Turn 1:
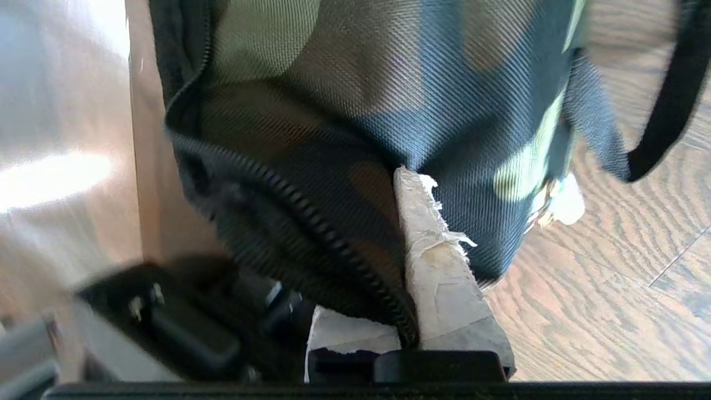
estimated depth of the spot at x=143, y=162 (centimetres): 66.5
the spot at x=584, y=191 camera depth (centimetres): 33.2
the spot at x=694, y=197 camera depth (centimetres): 29.6
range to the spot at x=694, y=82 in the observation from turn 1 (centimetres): 26.9
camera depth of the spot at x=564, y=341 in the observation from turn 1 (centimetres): 39.8
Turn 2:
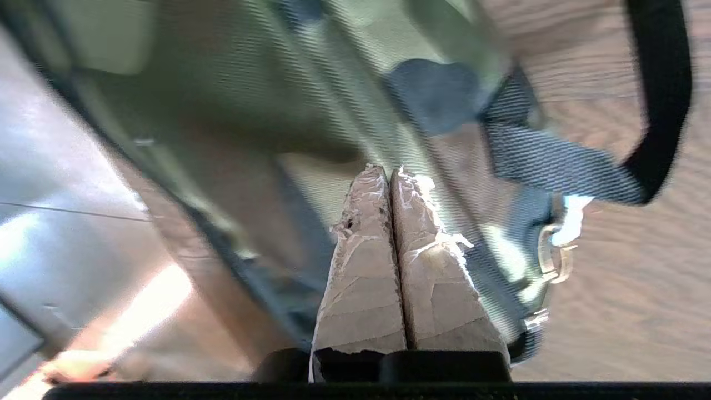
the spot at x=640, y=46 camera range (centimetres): 21.9
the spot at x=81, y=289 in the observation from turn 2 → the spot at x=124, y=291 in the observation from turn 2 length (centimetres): 26.9
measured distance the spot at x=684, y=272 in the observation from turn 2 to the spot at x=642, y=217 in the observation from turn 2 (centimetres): 6.3
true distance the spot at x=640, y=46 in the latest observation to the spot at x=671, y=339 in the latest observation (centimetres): 27.6
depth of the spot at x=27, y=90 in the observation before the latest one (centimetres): 76.6
